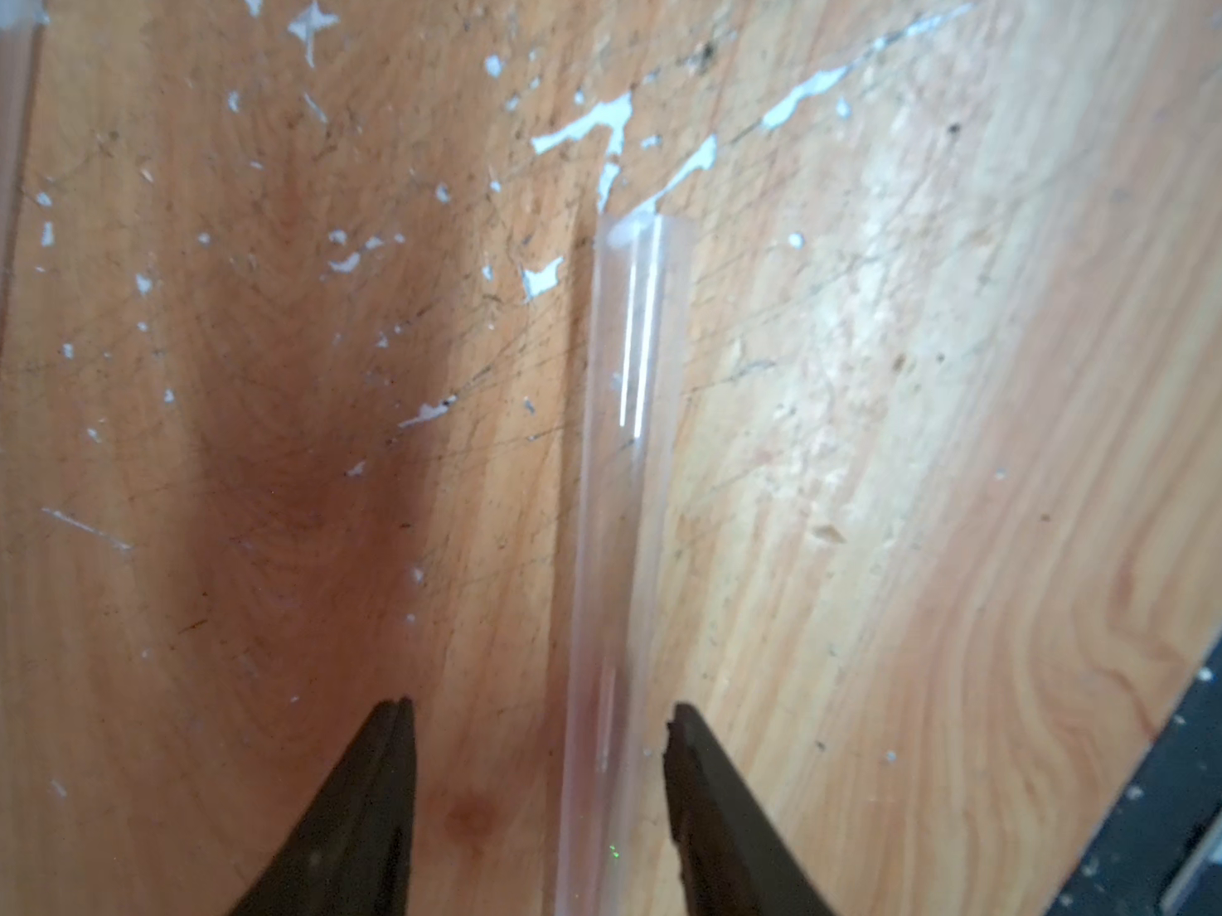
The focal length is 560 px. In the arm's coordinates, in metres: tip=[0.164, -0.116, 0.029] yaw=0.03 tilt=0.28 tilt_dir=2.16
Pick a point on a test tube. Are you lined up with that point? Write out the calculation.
Test tube: pixel (644, 245)
Spot straight below the gripper: (560, 664)
Gap right in the image ~ 0.014 m
Gap up in the image ~ 0.076 m
Image right, in the arm's axes = (cos(yaw), sin(yaw)) = (cos(0.03), sin(0.03)) = (1.000, 0.030)
Image up, in the arm's axes = (-sin(yaw), cos(yaw)) = (-0.030, 1.000)
Move = gap right * image right + gap up * image up = 0.014 * (1.000, 0.030) + 0.076 * (-0.030, 1.000) = (0.012, 0.076) m
New position = tip + move = (0.164, -0.116) + (0.012, 0.076) = (0.176, -0.040) m
Length of the move = sqrt(0.012**2 + 0.076**2) = 0.077 m
Lined up (within 0.02 m)? 0.077 >= 0.02, so no
